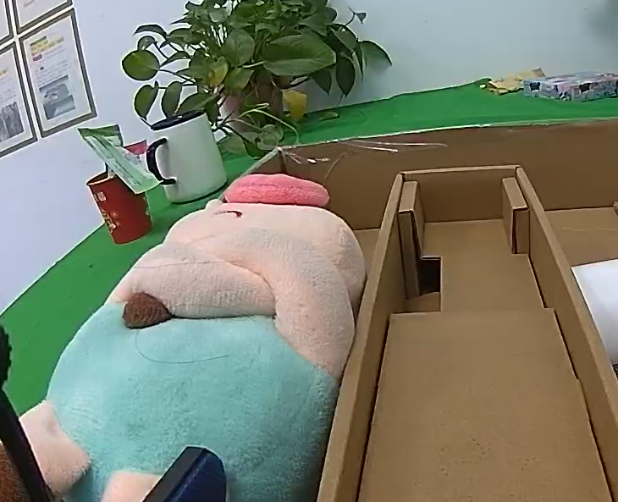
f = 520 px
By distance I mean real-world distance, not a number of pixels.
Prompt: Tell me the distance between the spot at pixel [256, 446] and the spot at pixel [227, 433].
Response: ~0.8 cm

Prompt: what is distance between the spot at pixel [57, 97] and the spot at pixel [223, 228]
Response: ~138.7 cm

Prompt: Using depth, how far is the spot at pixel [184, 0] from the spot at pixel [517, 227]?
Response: ~113.1 cm

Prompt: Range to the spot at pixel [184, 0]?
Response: ~112.5 cm

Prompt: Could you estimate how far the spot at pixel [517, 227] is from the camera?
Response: ~25.6 cm

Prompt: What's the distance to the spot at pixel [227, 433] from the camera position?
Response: ~12.1 cm

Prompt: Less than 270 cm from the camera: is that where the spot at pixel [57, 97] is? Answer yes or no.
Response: Yes

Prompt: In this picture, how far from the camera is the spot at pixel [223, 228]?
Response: ~18.5 cm

